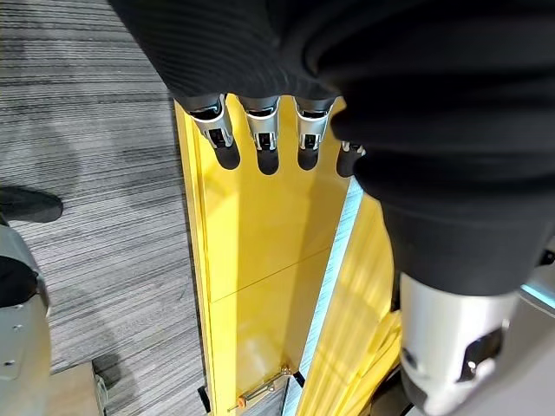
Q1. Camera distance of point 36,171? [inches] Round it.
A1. ~21 in

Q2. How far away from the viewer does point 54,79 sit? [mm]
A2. ~476 mm

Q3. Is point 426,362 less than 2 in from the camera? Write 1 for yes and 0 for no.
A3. 0

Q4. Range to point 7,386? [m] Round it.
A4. ~0.19 m

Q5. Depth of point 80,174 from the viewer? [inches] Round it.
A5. ~22 in

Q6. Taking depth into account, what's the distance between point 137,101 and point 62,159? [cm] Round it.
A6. ~19 cm

